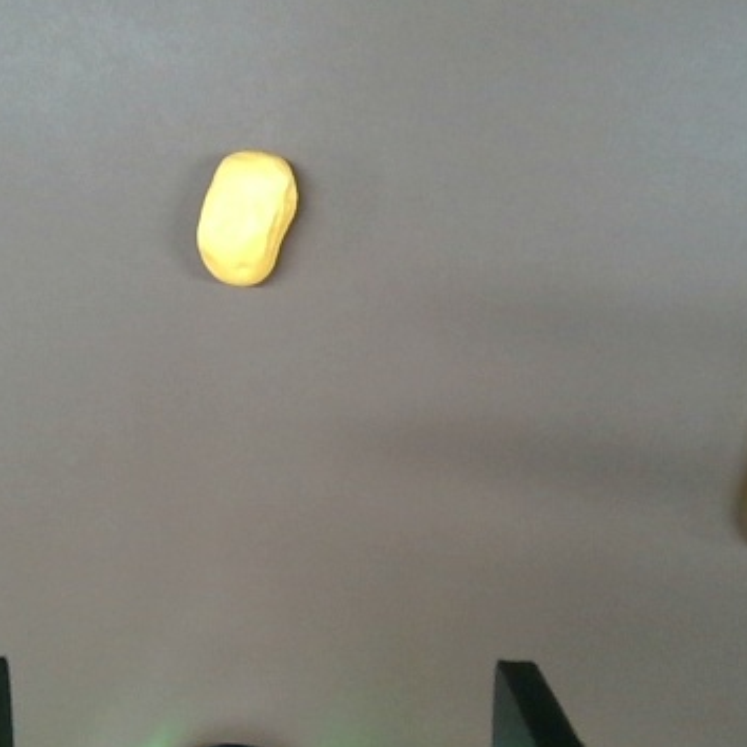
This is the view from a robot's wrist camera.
What planar move lines the claw up with the potato, no forward motion? Give it in cm. No need to be exact. Number only. Use signs: + is right and down.
-3, -15
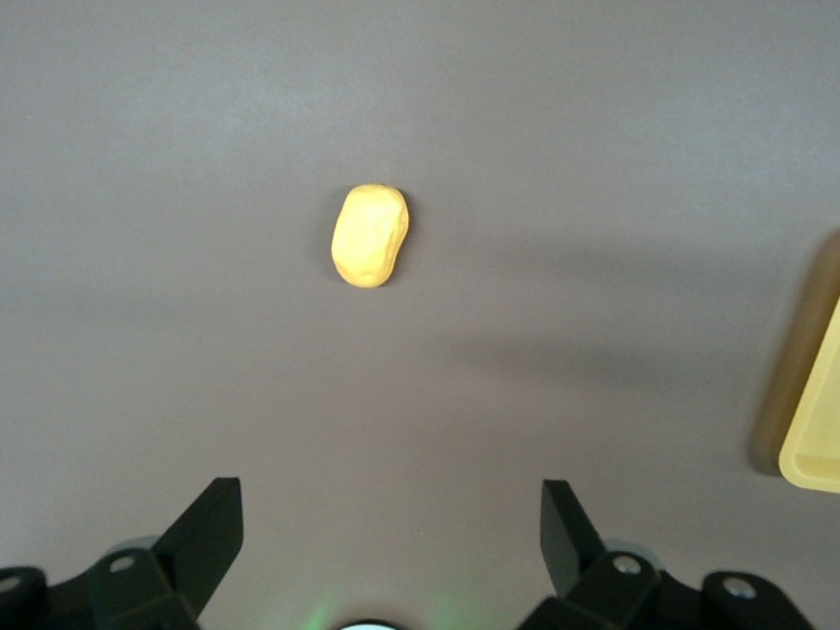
What planar move lines the claw up with the potato, no forward motion? Give it in cm. No need to be exact. Number only. Use signs: + is right and down.
-4, -11
